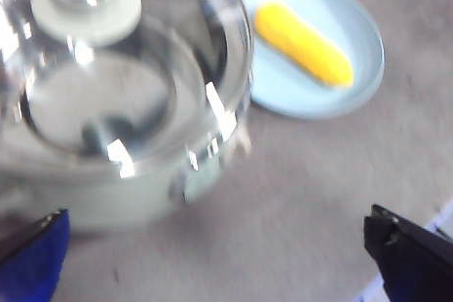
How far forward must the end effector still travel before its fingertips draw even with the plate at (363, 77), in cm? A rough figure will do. 37
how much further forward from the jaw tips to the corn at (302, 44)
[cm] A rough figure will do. 38
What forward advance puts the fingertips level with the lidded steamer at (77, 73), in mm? 304
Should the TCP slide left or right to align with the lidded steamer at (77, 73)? left
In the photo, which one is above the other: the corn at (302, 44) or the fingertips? the corn at (302, 44)
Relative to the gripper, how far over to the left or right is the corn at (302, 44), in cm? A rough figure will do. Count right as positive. 9
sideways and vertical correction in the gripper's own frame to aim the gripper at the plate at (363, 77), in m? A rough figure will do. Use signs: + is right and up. 0.16, -0.04
